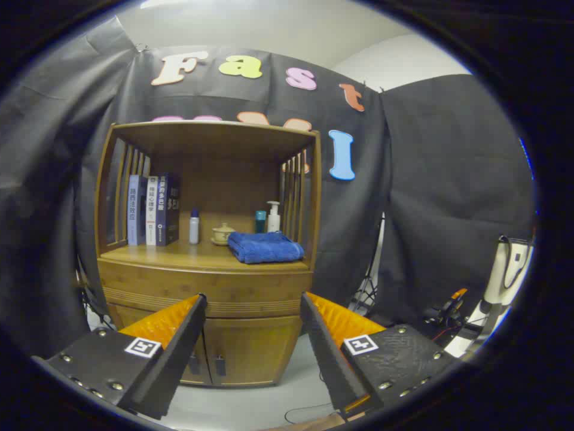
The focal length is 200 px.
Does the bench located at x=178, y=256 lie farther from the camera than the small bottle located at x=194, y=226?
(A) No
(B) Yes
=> A
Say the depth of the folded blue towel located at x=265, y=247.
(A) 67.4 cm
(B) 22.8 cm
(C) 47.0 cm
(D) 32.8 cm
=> C
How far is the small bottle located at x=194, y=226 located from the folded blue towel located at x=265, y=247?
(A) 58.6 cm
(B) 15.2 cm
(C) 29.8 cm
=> C
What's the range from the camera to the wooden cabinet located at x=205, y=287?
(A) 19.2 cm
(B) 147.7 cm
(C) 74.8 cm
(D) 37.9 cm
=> D
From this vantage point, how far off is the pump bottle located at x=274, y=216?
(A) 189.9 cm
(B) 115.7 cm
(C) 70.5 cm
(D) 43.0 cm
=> C
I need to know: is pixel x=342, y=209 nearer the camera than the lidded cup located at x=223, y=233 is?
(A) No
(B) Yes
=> A
